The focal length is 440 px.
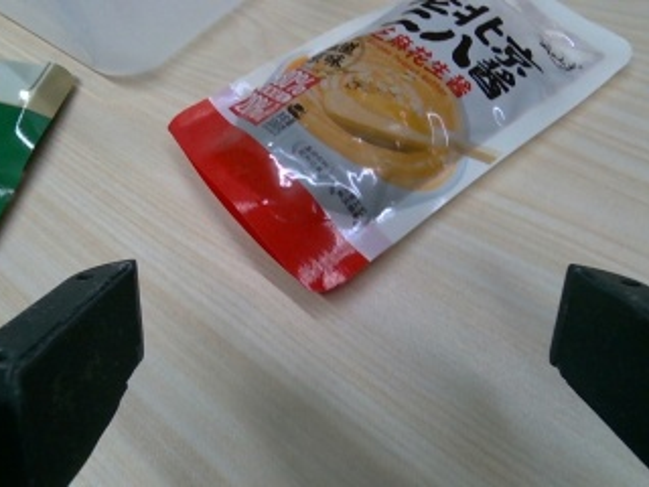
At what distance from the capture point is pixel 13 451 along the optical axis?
2.01 inches

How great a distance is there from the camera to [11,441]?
5.1cm

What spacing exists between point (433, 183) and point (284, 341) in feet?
0.230

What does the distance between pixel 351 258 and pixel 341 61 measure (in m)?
0.078

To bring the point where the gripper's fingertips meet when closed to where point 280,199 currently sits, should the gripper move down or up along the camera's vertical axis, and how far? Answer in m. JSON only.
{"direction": "up", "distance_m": 0.020}

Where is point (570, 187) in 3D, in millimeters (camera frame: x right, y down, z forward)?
(82, -19, 151)

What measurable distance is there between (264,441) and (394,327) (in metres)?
0.048

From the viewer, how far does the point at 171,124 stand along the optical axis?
0.529ft

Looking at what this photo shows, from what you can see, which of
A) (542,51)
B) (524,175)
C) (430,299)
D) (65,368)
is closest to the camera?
(65,368)

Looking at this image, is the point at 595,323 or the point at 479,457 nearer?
the point at 595,323

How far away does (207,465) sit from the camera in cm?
11.3

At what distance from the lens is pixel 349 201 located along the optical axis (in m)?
0.138

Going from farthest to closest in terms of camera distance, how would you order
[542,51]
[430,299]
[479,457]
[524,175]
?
[542,51] > [524,175] > [430,299] > [479,457]

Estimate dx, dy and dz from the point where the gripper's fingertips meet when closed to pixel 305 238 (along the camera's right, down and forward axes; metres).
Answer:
(-0.009, -0.008, 0.021)

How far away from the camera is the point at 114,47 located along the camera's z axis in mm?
174

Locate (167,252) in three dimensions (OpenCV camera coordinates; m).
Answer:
(-0.053, 0.003, 0.145)

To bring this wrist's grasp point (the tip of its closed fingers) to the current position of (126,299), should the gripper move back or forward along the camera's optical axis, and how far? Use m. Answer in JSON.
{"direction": "back", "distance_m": 0.035}

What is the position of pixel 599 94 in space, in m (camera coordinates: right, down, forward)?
(0.104, -0.057, 0.172)

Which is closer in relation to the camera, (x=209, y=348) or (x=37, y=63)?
(x=209, y=348)

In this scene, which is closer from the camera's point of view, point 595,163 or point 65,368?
point 65,368

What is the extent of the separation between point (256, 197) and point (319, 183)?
2.0 centimetres

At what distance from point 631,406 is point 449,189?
0.086 m

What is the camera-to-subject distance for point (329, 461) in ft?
0.369

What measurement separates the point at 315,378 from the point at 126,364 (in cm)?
5.8

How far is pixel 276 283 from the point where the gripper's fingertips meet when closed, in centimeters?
3.2

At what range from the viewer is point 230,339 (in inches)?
5.10

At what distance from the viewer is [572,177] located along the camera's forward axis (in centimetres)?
15.3
